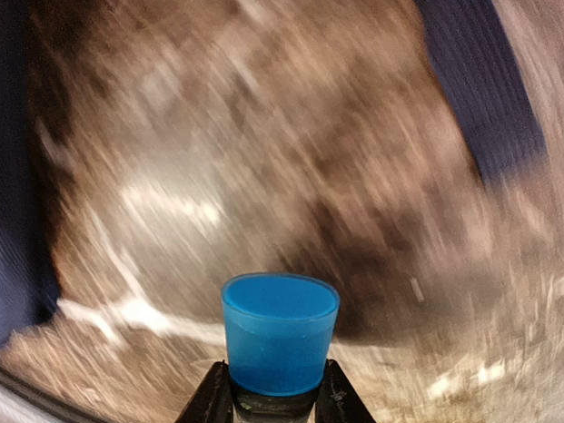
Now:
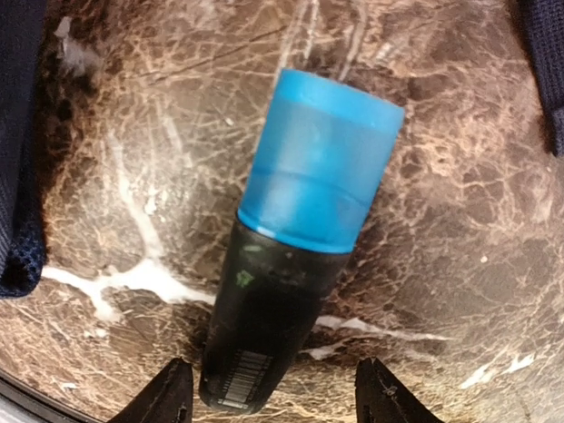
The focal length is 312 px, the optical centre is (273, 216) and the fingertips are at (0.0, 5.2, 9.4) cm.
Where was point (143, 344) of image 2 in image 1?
[145, 363]
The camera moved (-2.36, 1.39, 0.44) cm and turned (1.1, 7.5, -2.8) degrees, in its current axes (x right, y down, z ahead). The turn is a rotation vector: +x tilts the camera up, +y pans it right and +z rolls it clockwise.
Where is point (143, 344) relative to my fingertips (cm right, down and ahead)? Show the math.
Same point in image 1: (145, 363)
Lens distortion: too large to triangulate
Depth ~ 9.7 cm
Right of the camera ~ -4.6 cm
Down from the camera ~ 4.5 cm
From the fingertips = (right, down, depth) - fingertips = (-4.6, 4.5, 9.7) - (0.0, 5.2, 9.4) = (-4.6, -0.7, 0.3) cm
Between the fingers? maybe
